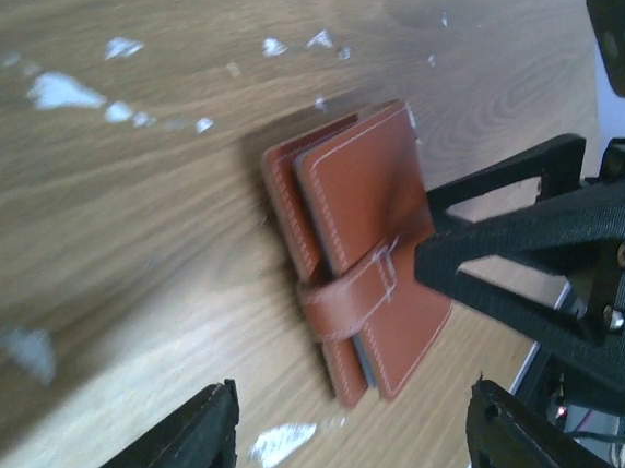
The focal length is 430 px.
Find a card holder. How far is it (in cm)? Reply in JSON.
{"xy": [343, 182], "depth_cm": 14.1}
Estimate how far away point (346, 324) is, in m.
0.15
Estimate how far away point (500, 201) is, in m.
0.29
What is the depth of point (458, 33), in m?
0.23
